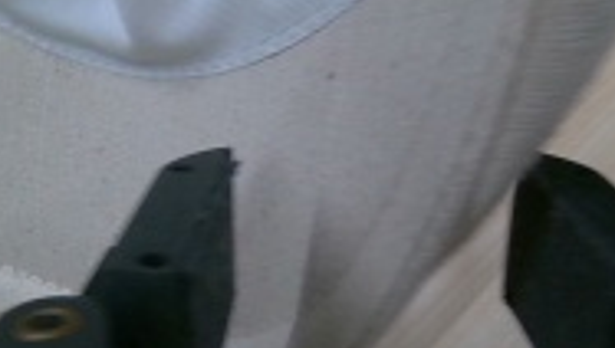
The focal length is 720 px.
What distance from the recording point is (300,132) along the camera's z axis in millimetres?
134

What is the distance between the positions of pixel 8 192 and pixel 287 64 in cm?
8.1

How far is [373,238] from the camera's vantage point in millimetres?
122

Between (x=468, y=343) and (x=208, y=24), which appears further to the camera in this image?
(x=468, y=343)

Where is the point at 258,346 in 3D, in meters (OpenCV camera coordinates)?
(-0.010, 0.035, 0.144)

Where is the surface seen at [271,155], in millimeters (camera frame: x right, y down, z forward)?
(-7, -3, 141)

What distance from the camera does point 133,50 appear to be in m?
0.17

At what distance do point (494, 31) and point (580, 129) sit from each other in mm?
218

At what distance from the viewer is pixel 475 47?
0.10 m

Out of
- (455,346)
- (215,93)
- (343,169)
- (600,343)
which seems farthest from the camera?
(455,346)

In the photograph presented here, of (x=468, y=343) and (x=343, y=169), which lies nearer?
(x=343, y=169)

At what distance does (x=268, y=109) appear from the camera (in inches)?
5.59

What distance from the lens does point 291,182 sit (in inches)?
5.36

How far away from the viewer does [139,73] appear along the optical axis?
6.48 inches

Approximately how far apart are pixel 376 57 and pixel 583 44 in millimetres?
36

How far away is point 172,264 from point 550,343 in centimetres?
5.2

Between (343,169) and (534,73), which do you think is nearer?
(534,73)

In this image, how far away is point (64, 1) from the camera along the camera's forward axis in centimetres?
17.1

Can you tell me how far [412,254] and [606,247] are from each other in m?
0.04

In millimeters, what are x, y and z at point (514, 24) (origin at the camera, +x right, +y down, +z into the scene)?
(28, -20, 95)

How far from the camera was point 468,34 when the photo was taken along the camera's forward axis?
3.99 inches

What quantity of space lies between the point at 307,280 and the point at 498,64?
0.06 m

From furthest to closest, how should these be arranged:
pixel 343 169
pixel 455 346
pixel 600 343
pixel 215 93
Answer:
pixel 455 346
pixel 215 93
pixel 343 169
pixel 600 343
